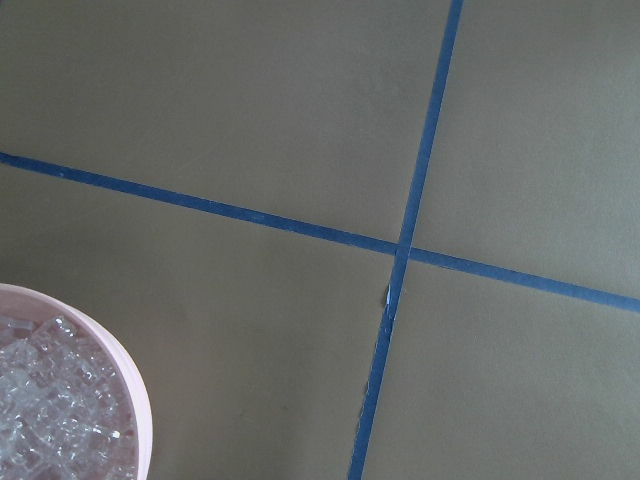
Okay, the ice seen at (45, 420) versus the spot at pixel (84, 127): which one's closer to the camera?
Answer:
the ice seen at (45, 420)
Report the depth value at the spot at pixel (157, 424). (in millimetres)
Answer:
~353 millimeters
Camera-to-spot at pixel (273, 443) range? (in millimetres)
Answer:
~350 millimeters
what's the real distance the spot at pixel (157, 424) to the ice seen at (45, 420)
(in millimetres)
Answer:
~78 millimeters
What distance is the spot at pixel (199, 382) from the camera at? (in millimetres)
Answer:
~358 millimeters
At what distance from the camera does the spot at pixel (254, 259) appear? (in millimetres)
Answer:
~373 millimeters
